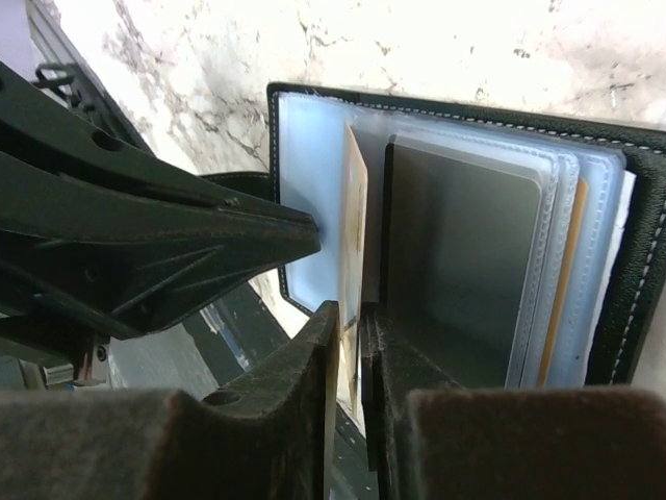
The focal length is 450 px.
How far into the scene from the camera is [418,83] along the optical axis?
134mm

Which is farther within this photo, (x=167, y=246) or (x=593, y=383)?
(x=167, y=246)

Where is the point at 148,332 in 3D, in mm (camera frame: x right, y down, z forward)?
(-71, 32, 182)

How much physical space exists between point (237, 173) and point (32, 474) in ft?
0.614

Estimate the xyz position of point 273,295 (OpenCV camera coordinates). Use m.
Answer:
(-0.032, 0.025, 0.250)

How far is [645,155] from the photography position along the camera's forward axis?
0.279 feet

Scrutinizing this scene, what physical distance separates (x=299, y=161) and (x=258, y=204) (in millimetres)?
26

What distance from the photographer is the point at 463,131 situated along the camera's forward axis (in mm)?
115

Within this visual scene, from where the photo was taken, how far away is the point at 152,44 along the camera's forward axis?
295 mm

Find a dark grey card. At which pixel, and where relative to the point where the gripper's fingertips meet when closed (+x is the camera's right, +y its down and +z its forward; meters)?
(459, 261), offset (0.029, -0.016, -0.027)

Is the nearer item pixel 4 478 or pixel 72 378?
pixel 4 478

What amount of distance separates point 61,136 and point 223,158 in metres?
0.118

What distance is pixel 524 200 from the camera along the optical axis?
0.102m

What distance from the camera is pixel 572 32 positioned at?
9.6cm

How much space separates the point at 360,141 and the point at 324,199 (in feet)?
0.116

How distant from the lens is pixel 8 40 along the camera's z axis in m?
0.597

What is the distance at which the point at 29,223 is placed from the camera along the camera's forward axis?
12.2 cm

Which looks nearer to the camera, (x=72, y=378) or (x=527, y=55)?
(x=527, y=55)
